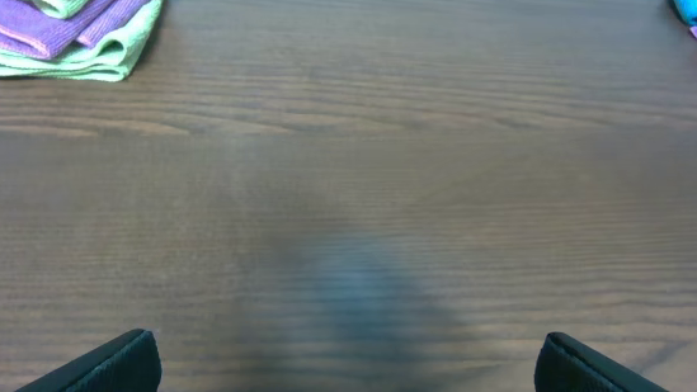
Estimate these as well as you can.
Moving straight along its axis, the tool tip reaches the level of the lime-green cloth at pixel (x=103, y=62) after 25.5 cm.
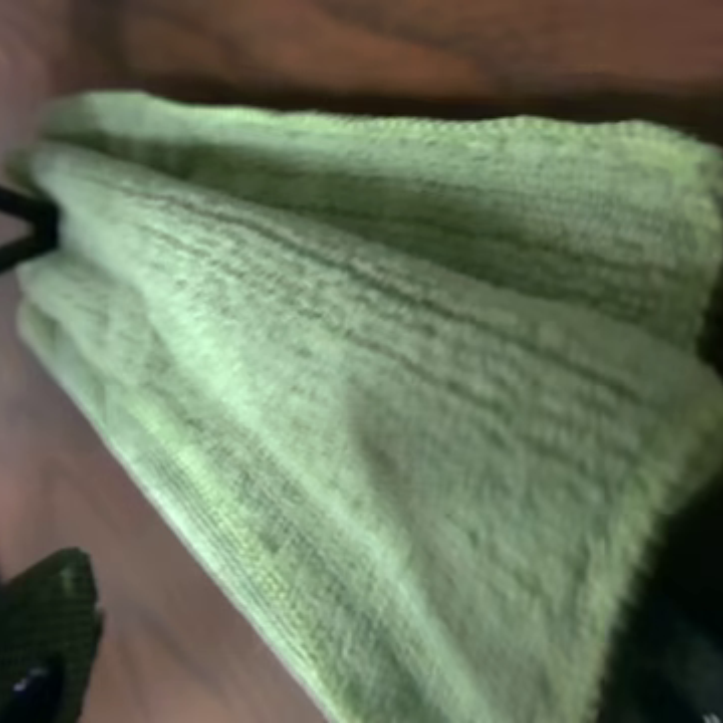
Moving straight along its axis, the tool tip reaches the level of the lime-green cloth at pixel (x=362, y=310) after 2.9 cm.
